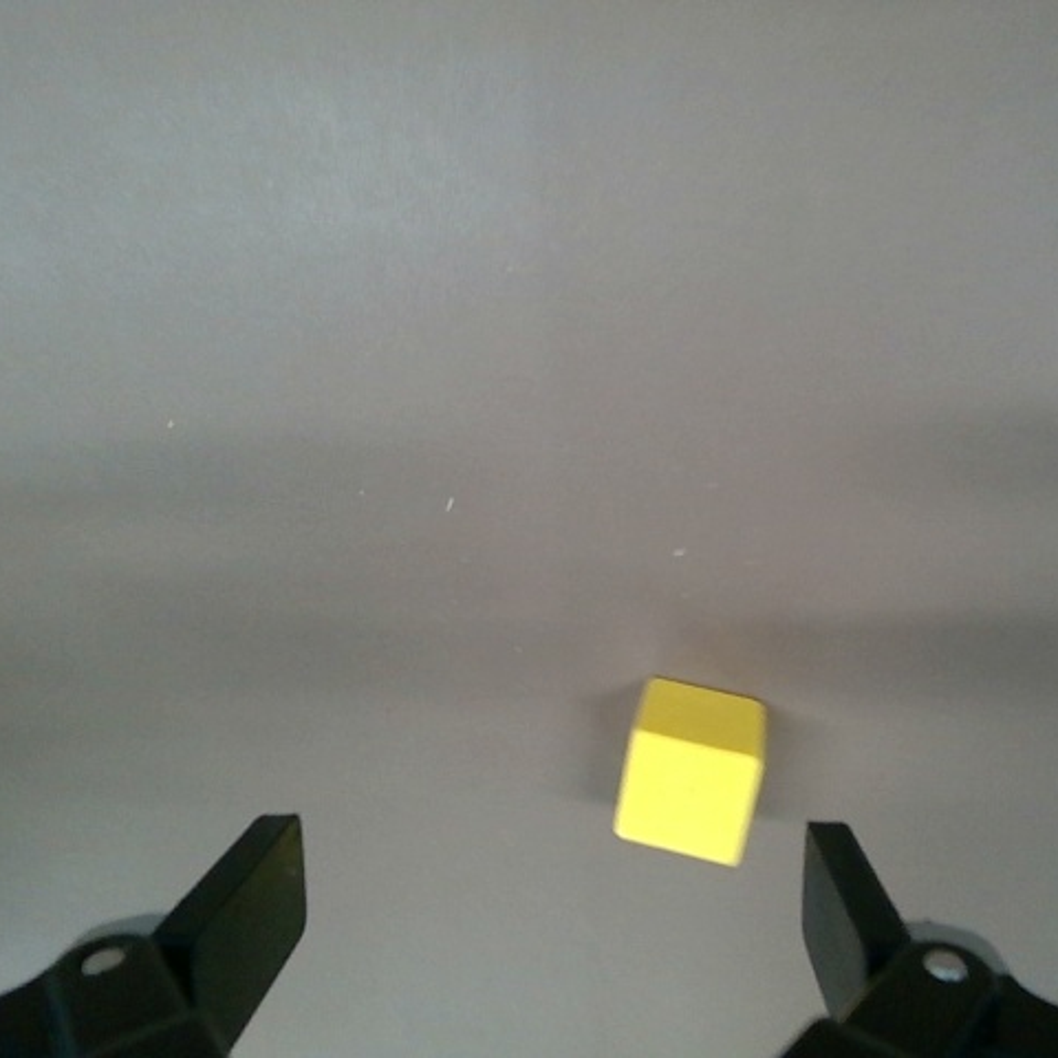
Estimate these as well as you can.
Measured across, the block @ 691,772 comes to 5.1 cm.
